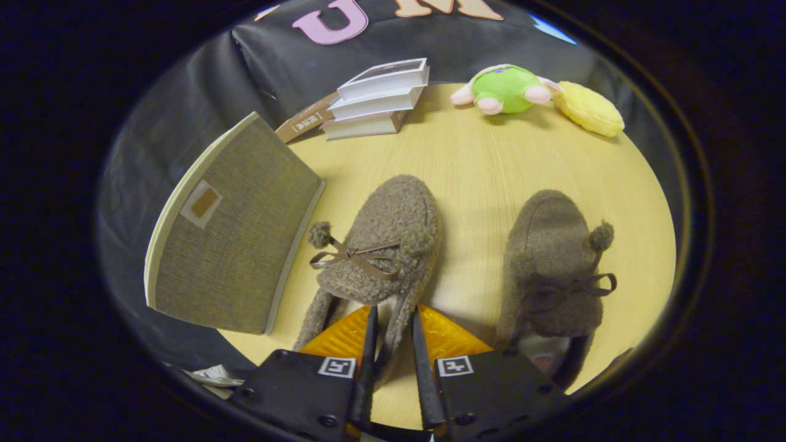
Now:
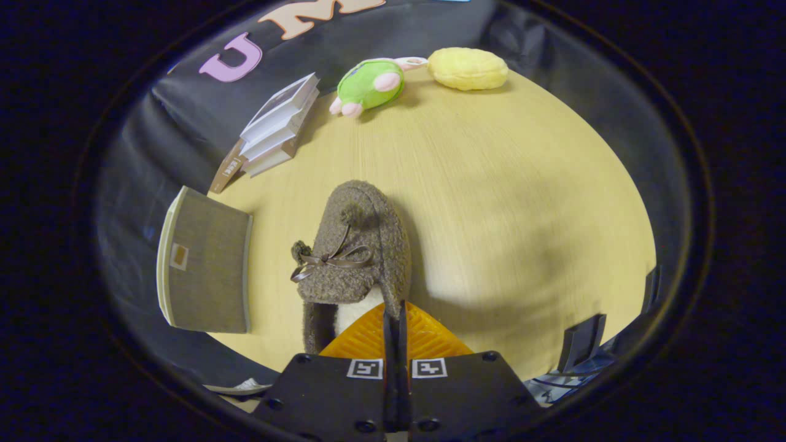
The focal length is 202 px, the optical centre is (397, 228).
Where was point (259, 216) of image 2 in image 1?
[333, 186]
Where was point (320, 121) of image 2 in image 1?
[434, 106]
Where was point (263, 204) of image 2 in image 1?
[343, 174]
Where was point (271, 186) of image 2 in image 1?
[360, 158]
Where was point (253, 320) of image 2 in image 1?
[278, 321]
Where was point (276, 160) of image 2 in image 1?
[373, 129]
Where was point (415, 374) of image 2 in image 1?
on the gripper
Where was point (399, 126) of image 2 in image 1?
[536, 141]
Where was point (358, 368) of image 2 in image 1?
on the gripper
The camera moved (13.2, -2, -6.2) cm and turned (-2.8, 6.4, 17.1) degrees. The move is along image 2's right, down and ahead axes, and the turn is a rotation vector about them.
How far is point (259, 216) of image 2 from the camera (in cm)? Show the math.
In image 1: (333, 186)
Lens distortion: too large to triangulate
Estimated depth ≈ 34.3 cm
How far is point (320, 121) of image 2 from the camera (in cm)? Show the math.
In image 1: (434, 106)
Lens distortion: too large to triangulate
Estimated depth ≈ 39.5 cm
